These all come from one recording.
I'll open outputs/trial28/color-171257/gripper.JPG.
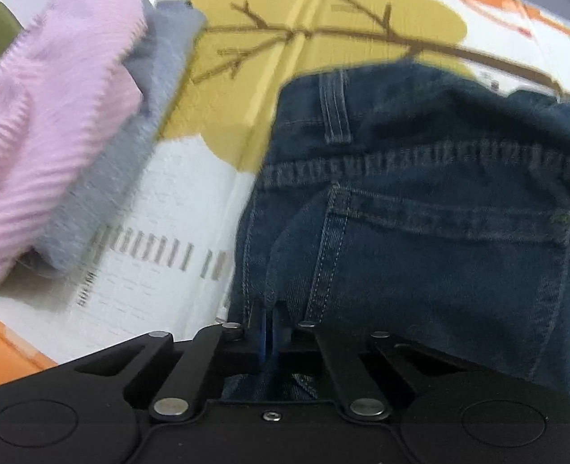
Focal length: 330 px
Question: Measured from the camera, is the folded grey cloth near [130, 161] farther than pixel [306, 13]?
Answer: nope

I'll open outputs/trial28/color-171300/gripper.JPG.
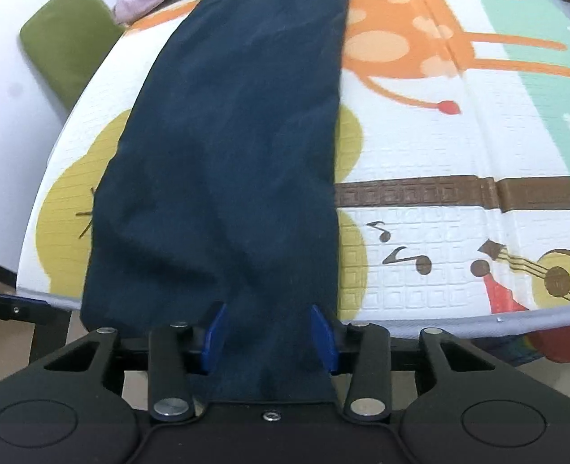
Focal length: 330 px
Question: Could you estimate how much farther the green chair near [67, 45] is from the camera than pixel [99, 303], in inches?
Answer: 29.0 inches

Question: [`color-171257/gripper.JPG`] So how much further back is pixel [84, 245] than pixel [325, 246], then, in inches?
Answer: 1.5 inches

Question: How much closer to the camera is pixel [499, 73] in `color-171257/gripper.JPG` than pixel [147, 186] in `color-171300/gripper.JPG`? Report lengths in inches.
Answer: 4.3 inches

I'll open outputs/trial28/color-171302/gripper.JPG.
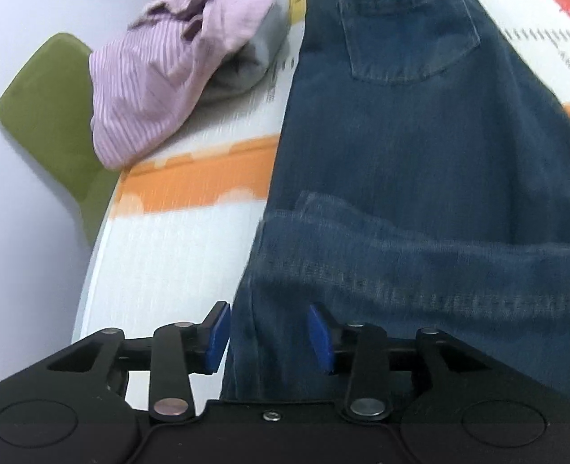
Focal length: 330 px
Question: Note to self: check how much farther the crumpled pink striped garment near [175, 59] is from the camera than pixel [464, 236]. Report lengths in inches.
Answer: 4.1 inches

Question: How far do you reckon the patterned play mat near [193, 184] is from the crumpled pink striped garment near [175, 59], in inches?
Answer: 5.4 inches

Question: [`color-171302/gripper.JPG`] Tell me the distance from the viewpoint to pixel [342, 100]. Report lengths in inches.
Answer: 11.0 inches

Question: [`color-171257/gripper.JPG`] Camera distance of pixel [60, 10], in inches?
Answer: 7.2 inches

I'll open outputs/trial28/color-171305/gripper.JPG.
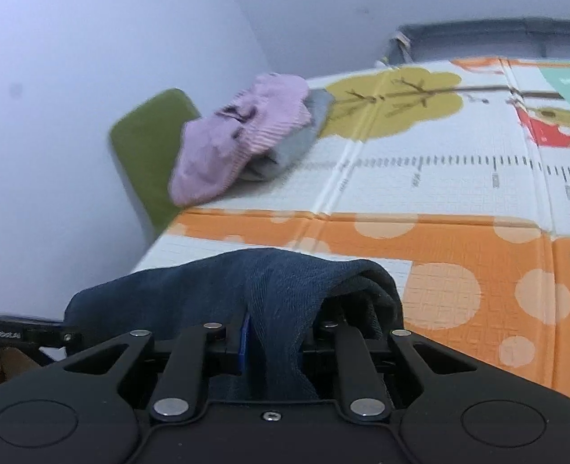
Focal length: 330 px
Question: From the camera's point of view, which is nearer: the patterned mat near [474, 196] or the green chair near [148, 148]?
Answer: the patterned mat

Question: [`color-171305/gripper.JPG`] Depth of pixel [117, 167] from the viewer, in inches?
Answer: 48.2 inches

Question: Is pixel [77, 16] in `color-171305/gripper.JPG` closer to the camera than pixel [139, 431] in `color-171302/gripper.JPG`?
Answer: nope

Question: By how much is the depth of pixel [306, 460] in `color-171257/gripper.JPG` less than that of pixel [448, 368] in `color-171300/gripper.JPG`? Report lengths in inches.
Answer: 1.0 inches

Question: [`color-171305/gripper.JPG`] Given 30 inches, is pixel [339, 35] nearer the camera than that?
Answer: nope

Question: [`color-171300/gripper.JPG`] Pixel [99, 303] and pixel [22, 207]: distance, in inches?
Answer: 46.3 inches

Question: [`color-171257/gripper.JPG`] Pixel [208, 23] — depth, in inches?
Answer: 11.2 inches

